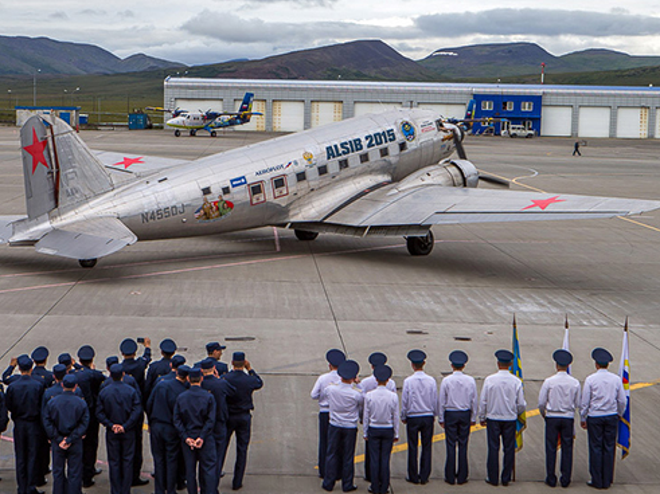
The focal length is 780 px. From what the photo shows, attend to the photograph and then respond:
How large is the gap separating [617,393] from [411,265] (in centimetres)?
1490

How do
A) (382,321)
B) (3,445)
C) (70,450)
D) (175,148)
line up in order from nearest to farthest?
1. (70,450)
2. (3,445)
3. (382,321)
4. (175,148)

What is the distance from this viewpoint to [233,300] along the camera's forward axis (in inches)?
803

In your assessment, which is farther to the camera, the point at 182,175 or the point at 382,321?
the point at 182,175

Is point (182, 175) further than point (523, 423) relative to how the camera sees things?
Yes

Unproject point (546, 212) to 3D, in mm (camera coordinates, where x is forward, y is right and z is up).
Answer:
(23130, 6324, 1006)

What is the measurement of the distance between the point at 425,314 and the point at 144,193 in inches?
360

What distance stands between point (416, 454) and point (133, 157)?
24835 millimetres

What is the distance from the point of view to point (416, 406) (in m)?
11.0

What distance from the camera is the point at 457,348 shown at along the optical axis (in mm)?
16757

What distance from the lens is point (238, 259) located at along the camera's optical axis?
84.4ft

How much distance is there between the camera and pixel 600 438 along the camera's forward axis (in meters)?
11.0

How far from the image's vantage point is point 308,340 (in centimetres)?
1689

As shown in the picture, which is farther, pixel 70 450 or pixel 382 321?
pixel 382 321

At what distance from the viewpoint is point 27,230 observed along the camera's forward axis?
71.4ft

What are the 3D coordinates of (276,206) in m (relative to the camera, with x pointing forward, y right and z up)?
(25.96, -1.79, 1.36)

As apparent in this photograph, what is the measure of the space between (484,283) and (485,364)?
791cm

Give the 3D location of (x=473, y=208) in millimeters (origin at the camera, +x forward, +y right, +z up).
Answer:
(24594, 4483, 1199)

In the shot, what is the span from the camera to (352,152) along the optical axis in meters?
28.0

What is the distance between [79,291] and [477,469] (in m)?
12.7

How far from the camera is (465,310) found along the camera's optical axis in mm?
20120

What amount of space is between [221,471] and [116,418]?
1.56 m

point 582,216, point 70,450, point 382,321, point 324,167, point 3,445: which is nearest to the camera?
point 70,450
